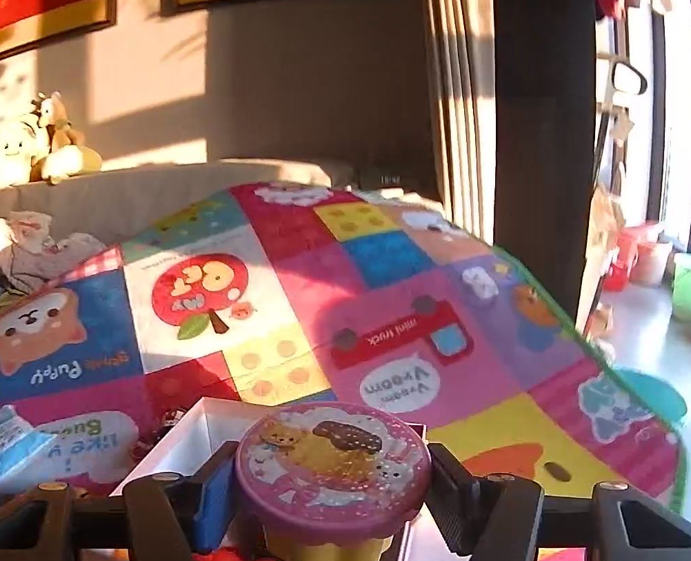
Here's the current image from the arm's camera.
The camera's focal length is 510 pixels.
<question>Point to a pink-lidded round tin, then give the depth in millimetres.</question>
<answer>(x=332, y=471), 111 mm</answer>
<question>How far is the point at (x=419, y=200) from me, looking through this camera (millimetres)? A rough figure will do. Just the number.</question>
<answer>1081</answer>
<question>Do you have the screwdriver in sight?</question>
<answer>No.</answer>
